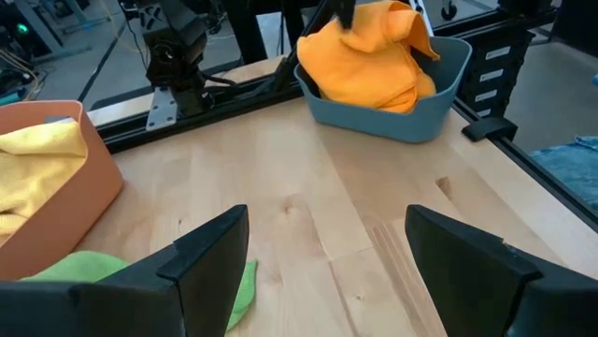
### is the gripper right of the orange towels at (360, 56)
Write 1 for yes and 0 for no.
0

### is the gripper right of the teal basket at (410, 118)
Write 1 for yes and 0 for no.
0

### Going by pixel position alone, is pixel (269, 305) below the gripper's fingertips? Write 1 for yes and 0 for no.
1.

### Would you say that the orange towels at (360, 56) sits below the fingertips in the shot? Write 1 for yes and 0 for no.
0.

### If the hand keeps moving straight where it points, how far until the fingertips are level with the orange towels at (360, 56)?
305 mm from the fingertips.

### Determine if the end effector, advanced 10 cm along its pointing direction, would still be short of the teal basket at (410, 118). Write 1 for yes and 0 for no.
1

